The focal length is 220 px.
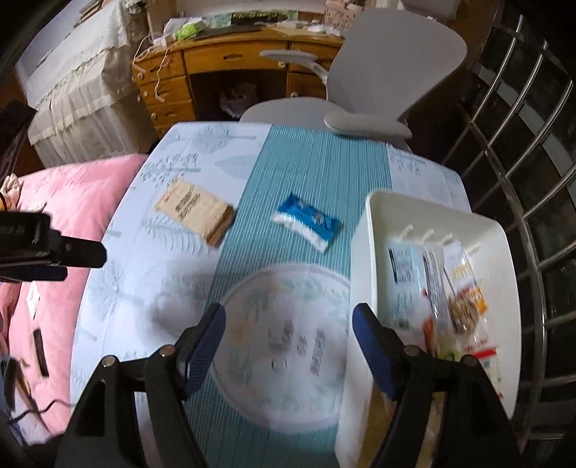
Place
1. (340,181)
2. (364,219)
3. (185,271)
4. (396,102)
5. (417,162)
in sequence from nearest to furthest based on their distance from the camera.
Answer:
(364,219), (185,271), (340,181), (417,162), (396,102)

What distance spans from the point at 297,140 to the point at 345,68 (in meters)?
0.535

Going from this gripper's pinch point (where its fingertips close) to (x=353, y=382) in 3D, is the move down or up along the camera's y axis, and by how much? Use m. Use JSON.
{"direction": "down", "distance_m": 0.099}

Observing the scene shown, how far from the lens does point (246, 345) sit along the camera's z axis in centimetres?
23.3

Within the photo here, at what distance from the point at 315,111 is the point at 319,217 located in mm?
666

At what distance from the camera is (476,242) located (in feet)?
0.884

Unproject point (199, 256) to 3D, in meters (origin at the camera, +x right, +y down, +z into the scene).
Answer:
(-0.118, 0.011, 0.274)

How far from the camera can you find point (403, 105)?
0.450m

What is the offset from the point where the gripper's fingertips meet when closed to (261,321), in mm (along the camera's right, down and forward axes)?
(-34, 49, 116)

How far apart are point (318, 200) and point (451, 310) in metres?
0.250

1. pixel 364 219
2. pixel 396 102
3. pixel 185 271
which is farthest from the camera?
pixel 396 102

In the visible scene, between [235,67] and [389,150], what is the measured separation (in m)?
0.847

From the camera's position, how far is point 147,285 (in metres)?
0.252

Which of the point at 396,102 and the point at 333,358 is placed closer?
the point at 333,358

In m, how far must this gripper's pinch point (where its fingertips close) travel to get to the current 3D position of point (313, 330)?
0.132

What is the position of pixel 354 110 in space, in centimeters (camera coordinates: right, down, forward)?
(23.2, -49.1, 65.0)

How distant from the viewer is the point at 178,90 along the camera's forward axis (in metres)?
0.825

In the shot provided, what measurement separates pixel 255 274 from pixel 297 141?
0.260 metres

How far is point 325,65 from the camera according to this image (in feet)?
2.251

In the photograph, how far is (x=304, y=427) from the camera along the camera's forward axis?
0.193 meters

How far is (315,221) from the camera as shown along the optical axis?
0.281 m

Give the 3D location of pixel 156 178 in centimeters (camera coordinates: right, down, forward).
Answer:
(-23.9, -12.5, 33.0)

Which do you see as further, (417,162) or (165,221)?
(417,162)

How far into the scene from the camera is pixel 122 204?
0.305m

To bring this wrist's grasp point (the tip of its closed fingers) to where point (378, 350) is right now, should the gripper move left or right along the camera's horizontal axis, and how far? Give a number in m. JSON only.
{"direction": "right", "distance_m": 0.036}

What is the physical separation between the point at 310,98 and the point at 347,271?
829mm

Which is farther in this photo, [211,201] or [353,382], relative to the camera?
[211,201]
